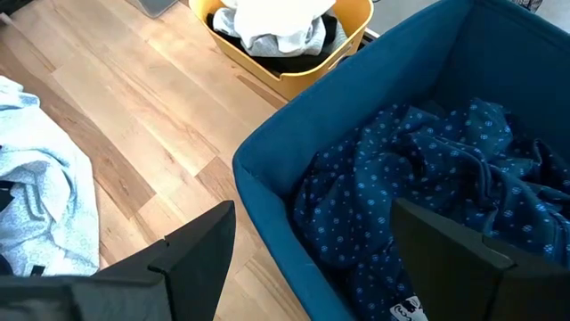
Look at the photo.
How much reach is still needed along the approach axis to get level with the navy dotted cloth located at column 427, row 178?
Around 10.8 centimetres forward.

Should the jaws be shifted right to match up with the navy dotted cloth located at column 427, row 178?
Yes.

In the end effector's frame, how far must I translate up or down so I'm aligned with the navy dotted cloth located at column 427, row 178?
It's 3.4 centimetres down in the gripper's frame.

